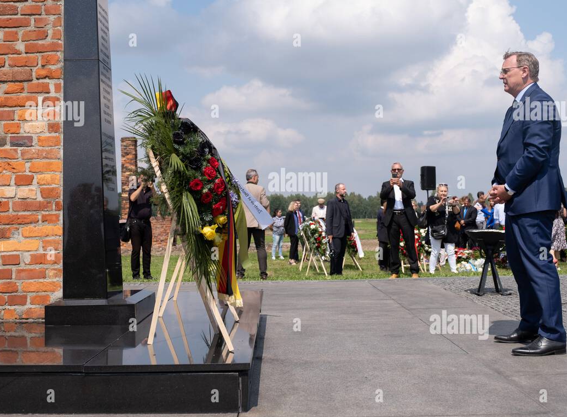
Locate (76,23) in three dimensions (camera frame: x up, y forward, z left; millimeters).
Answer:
(1658, 5668, 1848)

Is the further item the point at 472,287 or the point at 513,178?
the point at 472,287

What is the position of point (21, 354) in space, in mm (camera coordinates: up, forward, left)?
(-973, 4216, 1739)

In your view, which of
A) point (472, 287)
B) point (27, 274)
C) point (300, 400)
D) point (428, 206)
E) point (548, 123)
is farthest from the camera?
point (428, 206)

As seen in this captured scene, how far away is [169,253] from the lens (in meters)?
4.48

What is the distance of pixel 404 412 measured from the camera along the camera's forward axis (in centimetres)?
377

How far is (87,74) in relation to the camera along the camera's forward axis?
222 inches

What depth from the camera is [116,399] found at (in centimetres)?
386

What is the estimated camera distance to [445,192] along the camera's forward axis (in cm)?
1420

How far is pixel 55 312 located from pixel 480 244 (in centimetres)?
618

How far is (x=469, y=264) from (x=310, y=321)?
9126 millimetres

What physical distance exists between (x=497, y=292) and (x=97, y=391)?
6.85 metres

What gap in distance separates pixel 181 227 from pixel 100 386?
3.88 ft

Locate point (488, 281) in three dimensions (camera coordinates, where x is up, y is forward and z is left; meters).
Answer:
(-1.29, 10.98, -3.61)

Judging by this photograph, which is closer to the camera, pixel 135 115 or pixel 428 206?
pixel 135 115

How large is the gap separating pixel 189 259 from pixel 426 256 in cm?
1190

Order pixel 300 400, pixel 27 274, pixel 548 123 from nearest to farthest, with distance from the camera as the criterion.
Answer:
1. pixel 300 400
2. pixel 548 123
3. pixel 27 274

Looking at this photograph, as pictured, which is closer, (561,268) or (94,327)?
(94,327)

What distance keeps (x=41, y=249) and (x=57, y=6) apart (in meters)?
2.35

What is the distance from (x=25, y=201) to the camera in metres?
6.02

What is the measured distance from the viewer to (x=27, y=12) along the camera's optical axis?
6.09 meters

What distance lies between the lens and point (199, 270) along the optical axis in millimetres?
4503

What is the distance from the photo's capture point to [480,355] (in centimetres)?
522
